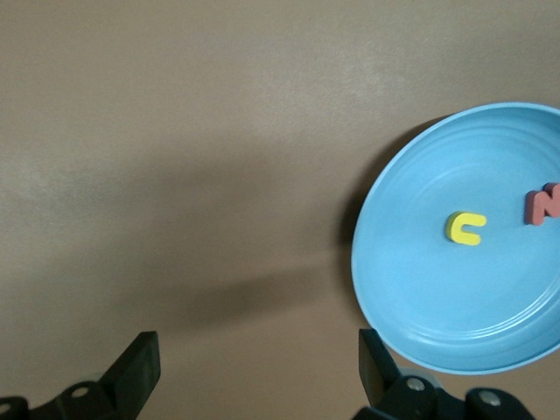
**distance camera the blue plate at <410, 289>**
10.0 inches

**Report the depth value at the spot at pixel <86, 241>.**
9.6 inches

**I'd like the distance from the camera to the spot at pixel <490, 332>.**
10.3 inches

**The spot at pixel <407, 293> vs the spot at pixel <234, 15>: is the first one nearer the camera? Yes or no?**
No

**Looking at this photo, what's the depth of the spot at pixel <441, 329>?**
10.3 inches

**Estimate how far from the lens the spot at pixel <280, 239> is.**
9.8 inches

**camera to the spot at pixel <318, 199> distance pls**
9.5 inches

